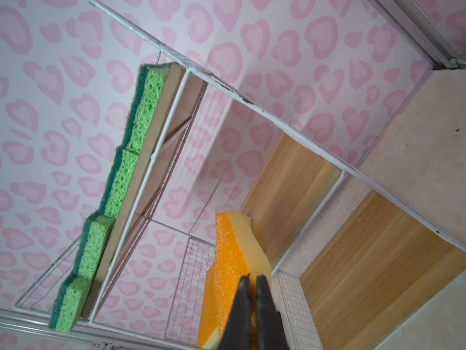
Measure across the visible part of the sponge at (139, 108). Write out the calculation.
True size ≈ 7.3 cm
Edges: (126, 149), (155, 65)
Size in the image = √((155 − 126)² + (149 − 65)²) = 89 px
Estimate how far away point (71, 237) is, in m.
0.563
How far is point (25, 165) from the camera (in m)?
0.476
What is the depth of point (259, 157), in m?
0.509
